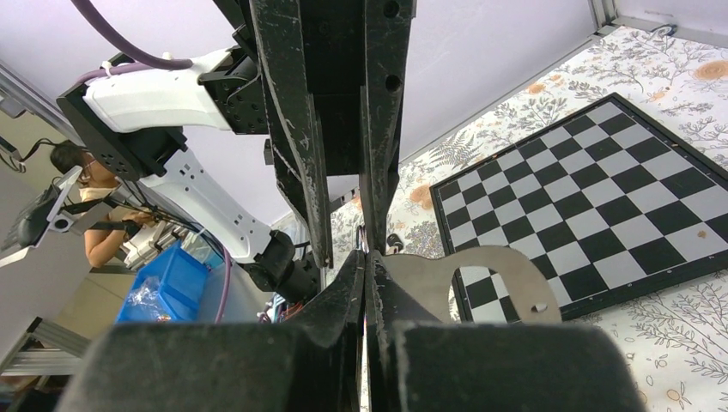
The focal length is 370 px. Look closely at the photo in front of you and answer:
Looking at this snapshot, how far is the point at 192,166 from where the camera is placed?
497 millimetres

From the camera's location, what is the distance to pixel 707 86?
19.35 inches

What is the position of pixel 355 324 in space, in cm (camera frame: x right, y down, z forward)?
(-0.2, 2.4, 7.8)

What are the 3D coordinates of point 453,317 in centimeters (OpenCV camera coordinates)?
(11.2, 13.9, 48.2)

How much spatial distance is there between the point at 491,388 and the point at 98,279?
325.2 cm

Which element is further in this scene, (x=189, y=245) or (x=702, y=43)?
(x=189, y=245)

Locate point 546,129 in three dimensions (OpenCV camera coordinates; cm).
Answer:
(28.4, -12.9, 58.6)

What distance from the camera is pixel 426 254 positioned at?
0.58 meters

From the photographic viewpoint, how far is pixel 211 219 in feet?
1.75

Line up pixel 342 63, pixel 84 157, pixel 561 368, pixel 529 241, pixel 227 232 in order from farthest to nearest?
pixel 84 157
pixel 227 232
pixel 529 241
pixel 342 63
pixel 561 368

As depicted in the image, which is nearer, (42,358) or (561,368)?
(561,368)

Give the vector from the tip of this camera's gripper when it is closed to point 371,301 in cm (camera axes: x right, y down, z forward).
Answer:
(0.2, 0.4, -5.8)

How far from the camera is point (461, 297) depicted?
18.52 inches

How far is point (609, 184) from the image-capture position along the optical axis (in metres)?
0.45

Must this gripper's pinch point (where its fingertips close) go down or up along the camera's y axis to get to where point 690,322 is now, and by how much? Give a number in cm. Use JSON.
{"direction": "down", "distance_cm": 8.4}

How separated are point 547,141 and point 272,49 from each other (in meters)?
0.52

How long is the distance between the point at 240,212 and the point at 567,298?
0.46 m

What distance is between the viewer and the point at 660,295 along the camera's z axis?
1.189 feet

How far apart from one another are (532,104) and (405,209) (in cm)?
30.4

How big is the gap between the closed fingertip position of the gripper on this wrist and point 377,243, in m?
0.01

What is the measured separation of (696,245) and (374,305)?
415mm

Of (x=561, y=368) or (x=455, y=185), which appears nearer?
(x=561, y=368)

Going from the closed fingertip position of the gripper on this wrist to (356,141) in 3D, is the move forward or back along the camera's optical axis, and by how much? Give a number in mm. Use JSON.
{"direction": "forward", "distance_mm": 62}

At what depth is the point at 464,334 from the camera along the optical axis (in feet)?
0.11

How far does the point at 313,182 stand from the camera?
0.16 m

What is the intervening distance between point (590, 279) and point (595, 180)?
146mm

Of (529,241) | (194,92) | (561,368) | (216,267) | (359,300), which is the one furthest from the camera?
(216,267)
